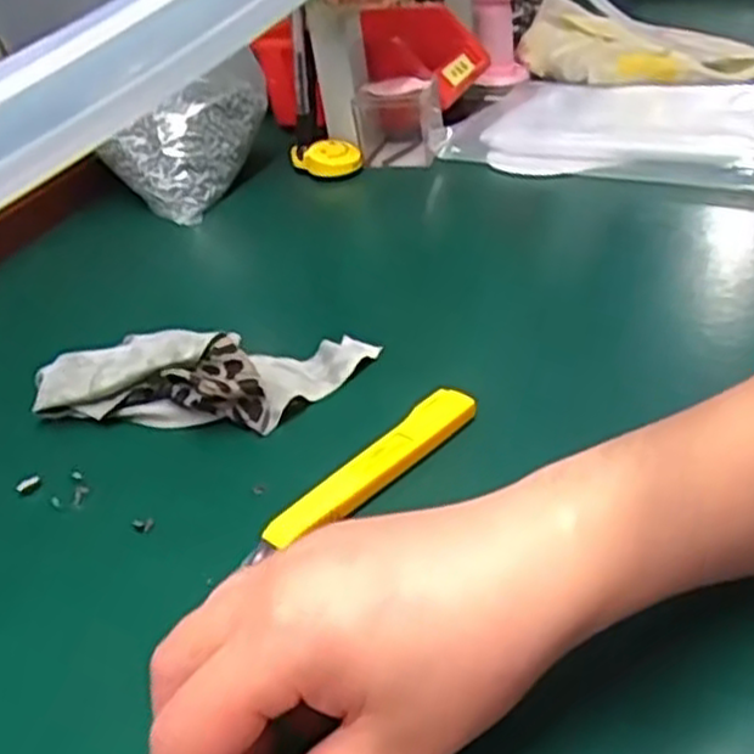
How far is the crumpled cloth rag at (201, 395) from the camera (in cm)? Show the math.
Edge pixels: (39, 369), (343, 384)
True span ≈ 15.3 cm
Apparent span = √((343 - 39)² + (384 - 369)²) = 304 px
Focal length ≈ 860 px
Distance = focal length · true span / apparent span = 860 · 15.3 / 304 = 43.3 cm
